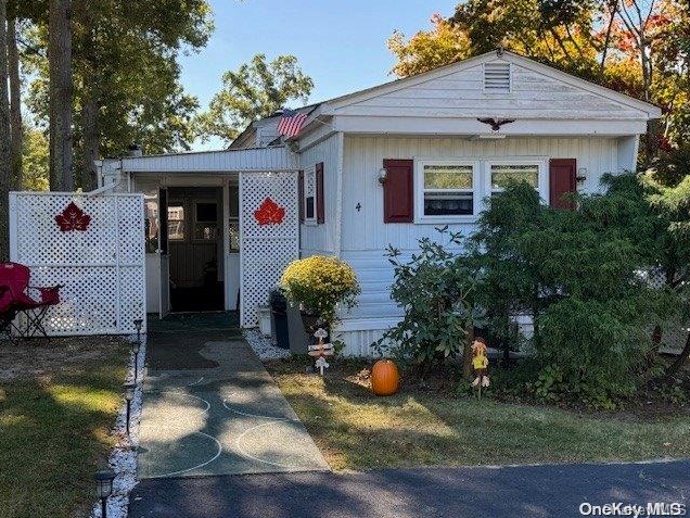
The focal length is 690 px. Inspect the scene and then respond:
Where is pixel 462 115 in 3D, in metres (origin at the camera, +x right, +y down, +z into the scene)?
(1.43, -1.75, 8.41)

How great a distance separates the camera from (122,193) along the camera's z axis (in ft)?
31.3

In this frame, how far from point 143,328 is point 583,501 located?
7.17 meters

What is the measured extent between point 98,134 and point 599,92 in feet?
52.4

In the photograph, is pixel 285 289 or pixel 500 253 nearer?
pixel 500 253

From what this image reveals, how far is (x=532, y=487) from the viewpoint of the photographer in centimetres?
434

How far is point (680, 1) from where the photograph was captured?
1375 centimetres

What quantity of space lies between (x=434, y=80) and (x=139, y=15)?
8.28 metres

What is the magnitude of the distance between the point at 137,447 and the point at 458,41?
18325 mm

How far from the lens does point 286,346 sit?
8938 millimetres

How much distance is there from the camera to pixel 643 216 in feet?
21.4

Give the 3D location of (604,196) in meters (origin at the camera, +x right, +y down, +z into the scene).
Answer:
(2.51, -0.61, 6.67)

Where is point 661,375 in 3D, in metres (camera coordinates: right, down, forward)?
(3.05, 1.12, 6.65)

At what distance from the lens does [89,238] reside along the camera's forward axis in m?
9.46

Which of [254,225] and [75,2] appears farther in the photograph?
[75,2]

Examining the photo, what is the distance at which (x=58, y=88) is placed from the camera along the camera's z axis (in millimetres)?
12729

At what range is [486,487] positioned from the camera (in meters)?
4.35

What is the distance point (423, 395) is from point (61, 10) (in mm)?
10181

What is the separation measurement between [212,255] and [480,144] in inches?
333

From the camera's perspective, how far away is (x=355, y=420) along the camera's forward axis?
580 centimetres

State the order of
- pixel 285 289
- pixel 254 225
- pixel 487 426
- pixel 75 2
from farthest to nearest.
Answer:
pixel 75 2
pixel 254 225
pixel 285 289
pixel 487 426

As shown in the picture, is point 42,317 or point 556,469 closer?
point 556,469

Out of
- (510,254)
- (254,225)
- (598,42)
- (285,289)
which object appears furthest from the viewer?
(598,42)
